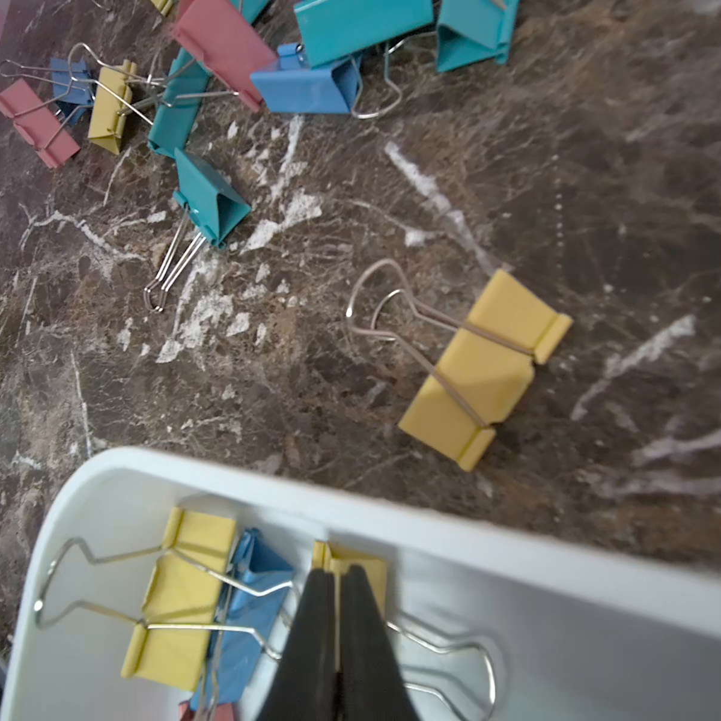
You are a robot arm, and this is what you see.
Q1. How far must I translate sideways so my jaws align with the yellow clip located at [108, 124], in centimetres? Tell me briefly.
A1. Around 14.8 cm left.

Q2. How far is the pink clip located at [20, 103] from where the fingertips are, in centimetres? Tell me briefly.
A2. I'd put it at 37.2 cm.

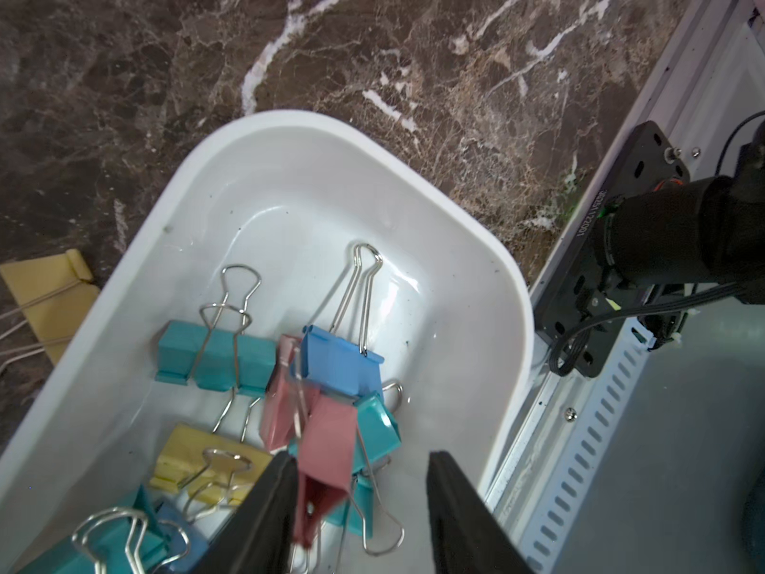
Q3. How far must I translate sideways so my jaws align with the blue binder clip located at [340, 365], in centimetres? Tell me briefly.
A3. Around 1.1 cm left.

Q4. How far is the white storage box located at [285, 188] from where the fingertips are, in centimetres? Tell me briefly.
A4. I'd put it at 12.6 cm.

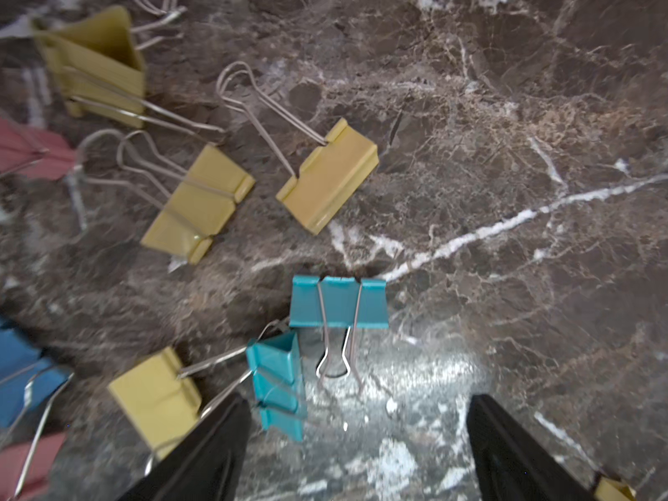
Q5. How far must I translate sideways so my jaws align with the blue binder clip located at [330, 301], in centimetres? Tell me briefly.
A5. Around 1.5 cm left.

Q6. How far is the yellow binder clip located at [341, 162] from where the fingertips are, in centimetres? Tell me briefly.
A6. I'd put it at 10.1 cm.

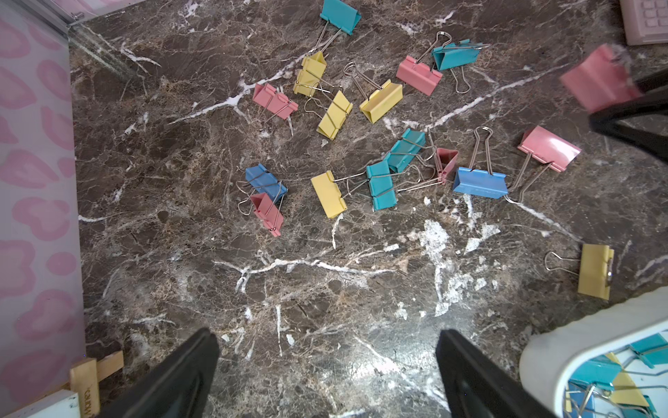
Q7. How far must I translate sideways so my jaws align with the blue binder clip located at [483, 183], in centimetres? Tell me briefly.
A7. Around 17.7 cm right.

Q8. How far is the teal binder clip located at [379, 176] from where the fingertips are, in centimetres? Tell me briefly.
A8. I'd put it at 21.1 cm.

